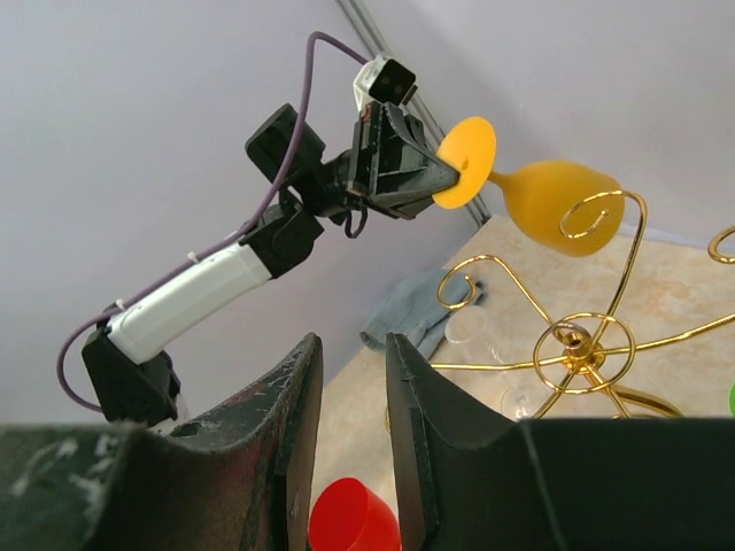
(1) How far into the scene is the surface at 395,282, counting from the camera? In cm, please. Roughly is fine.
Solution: 104 centimeters
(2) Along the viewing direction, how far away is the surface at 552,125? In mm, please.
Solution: 716 millimeters
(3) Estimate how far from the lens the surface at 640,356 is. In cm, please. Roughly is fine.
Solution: 58 centimeters
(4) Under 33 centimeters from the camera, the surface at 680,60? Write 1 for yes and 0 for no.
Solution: 0
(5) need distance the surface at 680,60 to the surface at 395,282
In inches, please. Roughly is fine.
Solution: 26 inches
